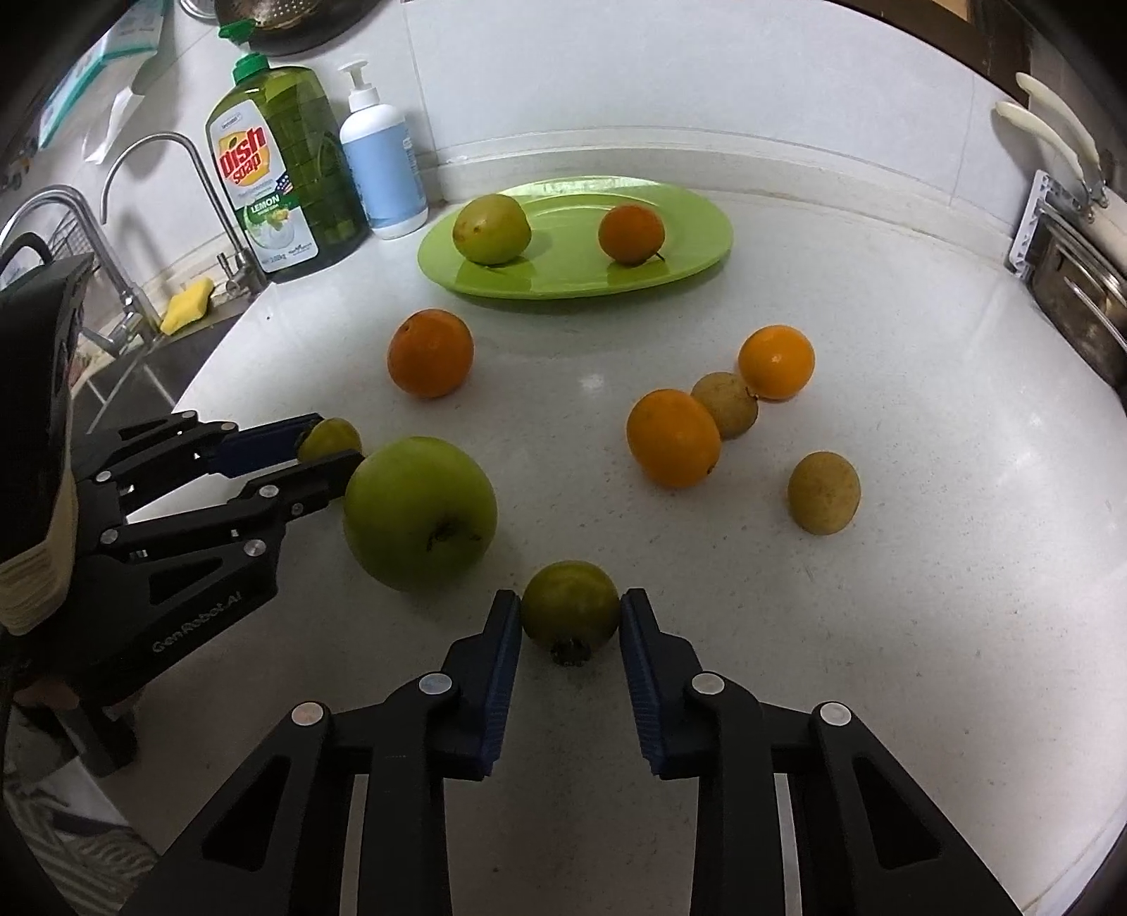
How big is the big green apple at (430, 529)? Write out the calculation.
Actual size ≈ 4.7 cm
Edge pixels: (369, 454), (466, 573)
Size in pixels = √((466 − 369)² + (573 − 454)²) = 154 px
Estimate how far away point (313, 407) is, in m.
0.209
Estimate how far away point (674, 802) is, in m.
0.098
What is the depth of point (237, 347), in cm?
27.4
